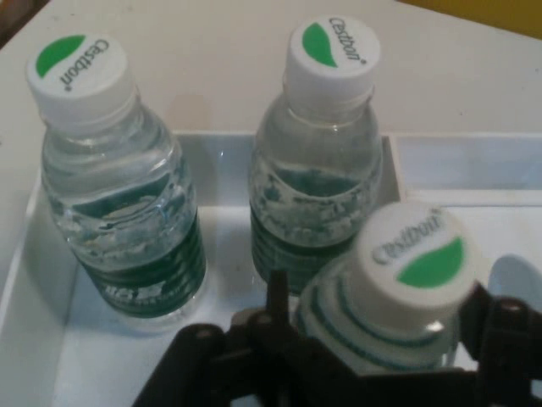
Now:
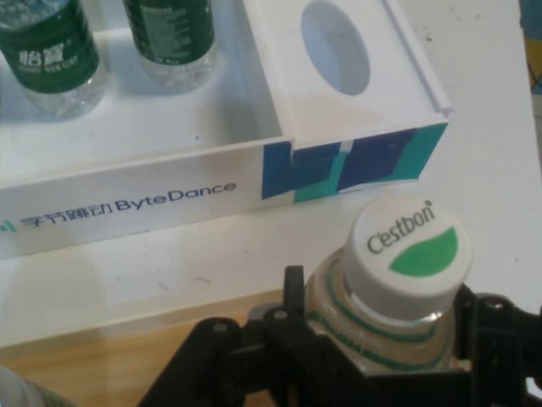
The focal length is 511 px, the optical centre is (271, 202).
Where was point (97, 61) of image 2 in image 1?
[204, 274]
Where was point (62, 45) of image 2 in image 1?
[163, 282]
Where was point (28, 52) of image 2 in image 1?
[118, 288]
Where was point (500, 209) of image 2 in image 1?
out of view
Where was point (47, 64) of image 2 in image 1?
[139, 298]
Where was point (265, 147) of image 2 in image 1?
out of view
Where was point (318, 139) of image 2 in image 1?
out of view
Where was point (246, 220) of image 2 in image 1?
out of view
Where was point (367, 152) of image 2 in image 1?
out of view
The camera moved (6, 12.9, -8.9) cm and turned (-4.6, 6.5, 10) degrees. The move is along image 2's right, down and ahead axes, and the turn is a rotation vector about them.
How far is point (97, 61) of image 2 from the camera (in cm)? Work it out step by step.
Same point in image 1: (204, 274)
Lens distortion: small
Corrected for the turn = (204, 274) rotated by (4.6, -6.5, -10) degrees = (155, 249)
Shift in y = 249 - 61 = 188 px
Pixels from centre = 249 - 202 = 47 px
Depth = (focal length * move down - pixels from centre * move ahead) / shift = (511 * 12.9 - 47 * (-8.9)) / 188 = (6591.9 - (-418.3)) / 188 = 7010.2 / 188 = 37.3 cm
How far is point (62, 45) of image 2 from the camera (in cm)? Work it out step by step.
Same point in image 1: (163, 282)
Lens distortion: small
Corrected for the turn = (163, 282) rotated by (4.6, -6.5, -10) degrees = (115, 265)
Shift in y = 265 - 45 = 220 px
Pixels from centre = 265 - 202 = 63 px
Depth = (focal length * move down - pixels from centre * move ahead) / shift = (511 * 12.9 - 63 * (-8.9)) / 220 = (6591.9 - (-560.7)) / 220 = 7152.6 / 220 = 32.5 cm
